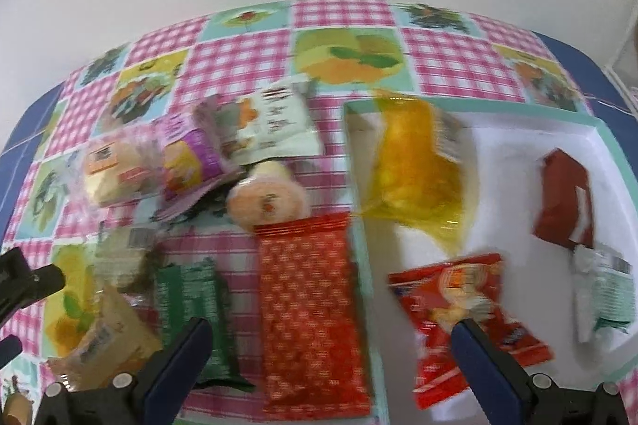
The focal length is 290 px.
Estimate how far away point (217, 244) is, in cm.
18.7
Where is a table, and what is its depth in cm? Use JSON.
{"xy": [338, 18], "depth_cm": 27.6}
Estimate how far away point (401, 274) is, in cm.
16.8
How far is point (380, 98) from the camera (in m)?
0.18
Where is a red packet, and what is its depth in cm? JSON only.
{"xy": [310, 317], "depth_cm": 15.6}
